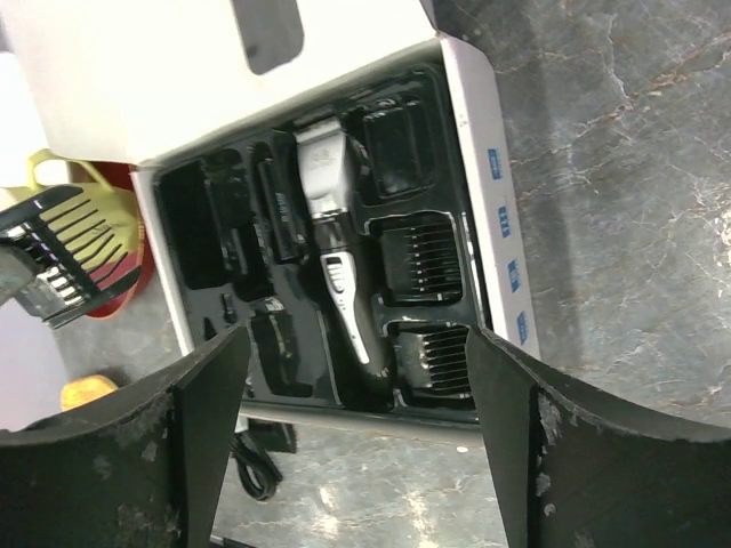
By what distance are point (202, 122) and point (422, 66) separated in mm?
155

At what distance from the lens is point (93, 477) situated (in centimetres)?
6.2

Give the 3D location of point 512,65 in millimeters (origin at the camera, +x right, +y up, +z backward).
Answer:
(81, 114, -241)

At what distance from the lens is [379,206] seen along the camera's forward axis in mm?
248

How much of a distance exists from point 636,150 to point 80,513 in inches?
10.01

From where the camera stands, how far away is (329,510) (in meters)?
0.415

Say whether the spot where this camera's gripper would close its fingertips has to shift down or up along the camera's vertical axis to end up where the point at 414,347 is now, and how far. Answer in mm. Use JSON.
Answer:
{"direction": "down", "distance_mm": 22}

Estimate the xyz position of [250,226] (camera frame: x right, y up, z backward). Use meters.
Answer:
(-0.085, 0.037, -0.338)

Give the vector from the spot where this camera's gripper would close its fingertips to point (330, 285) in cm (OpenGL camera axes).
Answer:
(-1.9, 1.4, -13.3)

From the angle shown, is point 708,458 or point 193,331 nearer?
point 708,458

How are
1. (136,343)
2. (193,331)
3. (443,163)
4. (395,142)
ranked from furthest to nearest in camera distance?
(136,343)
(193,331)
(395,142)
(443,163)

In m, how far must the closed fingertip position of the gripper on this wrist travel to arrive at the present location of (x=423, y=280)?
0.107

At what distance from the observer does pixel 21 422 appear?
675 millimetres

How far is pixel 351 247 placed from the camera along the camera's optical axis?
0.883ft

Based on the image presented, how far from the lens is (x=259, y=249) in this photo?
33.4cm

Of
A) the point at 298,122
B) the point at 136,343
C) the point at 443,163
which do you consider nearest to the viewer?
the point at 443,163

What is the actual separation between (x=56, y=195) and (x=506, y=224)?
20.3cm

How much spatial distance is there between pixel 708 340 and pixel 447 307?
0.131 metres

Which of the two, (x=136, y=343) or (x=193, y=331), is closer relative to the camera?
(x=193, y=331)

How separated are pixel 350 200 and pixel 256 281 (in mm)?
111

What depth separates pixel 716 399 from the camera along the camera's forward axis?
22.6 centimetres

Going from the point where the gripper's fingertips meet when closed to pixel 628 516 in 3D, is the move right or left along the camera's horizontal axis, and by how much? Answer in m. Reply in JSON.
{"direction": "right", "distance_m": 0.039}

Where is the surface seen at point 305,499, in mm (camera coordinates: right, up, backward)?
(-56, -217, -430)

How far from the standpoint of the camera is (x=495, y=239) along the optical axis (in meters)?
0.215

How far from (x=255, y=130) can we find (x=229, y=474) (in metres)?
0.389

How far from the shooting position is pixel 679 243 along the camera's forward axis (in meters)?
0.219

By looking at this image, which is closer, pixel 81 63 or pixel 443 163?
pixel 443 163
